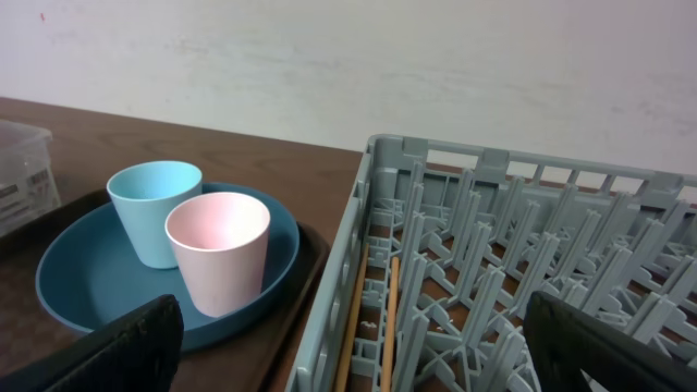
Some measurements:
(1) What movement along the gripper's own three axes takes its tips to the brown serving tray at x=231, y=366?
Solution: 3.3 inches to the left, 5.9 inches down, 4.3 inches forward
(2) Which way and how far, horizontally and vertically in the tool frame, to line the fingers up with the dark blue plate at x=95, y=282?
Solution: 8.6 inches to the left, 4.9 inches down
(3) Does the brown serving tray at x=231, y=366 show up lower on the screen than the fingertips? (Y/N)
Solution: Y
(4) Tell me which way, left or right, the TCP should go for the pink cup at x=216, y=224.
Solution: left
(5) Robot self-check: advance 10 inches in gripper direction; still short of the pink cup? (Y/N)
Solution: N
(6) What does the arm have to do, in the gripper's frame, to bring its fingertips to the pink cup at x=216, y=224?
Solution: 4.4 inches to the left, 3.0 inches down, 7.5 inches forward
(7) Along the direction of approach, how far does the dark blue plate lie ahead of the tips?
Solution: 6.7 inches
